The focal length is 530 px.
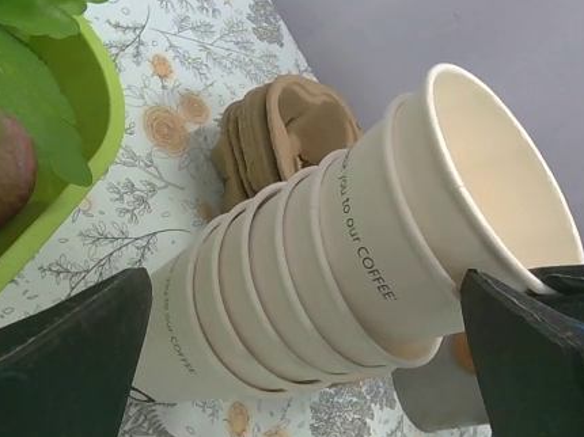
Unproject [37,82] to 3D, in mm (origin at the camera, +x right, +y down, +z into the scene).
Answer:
(-97, -52, 206)

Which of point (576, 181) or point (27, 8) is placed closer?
point (27, 8)

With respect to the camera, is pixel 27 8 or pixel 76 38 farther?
pixel 76 38

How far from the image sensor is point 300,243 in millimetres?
178

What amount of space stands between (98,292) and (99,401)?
0.02 metres

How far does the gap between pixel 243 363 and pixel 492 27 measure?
0.46 meters

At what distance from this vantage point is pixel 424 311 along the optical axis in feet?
0.53

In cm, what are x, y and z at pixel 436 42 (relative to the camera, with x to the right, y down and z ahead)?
(15.3, -18.7, 55.9)

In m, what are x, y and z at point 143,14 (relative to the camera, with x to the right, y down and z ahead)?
(-0.116, -0.160, 0.420)

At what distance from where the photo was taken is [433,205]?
5.61 inches

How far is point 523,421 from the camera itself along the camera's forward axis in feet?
0.35

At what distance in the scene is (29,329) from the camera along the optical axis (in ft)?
0.33

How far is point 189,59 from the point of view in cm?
44.3

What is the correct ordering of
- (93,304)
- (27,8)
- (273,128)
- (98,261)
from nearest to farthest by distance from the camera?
(93,304) → (27,8) → (98,261) → (273,128)

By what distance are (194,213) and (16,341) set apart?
296 millimetres

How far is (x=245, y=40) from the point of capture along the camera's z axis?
51.2cm

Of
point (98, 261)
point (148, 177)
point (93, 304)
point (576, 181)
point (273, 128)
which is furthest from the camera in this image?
point (576, 181)

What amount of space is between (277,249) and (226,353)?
0.06 meters

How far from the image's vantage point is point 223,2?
509 mm

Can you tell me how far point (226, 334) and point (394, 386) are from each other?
0.34 meters

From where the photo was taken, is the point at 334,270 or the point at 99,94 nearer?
the point at 334,270

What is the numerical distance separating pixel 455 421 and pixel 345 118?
0.29 metres

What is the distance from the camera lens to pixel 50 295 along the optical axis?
290 mm
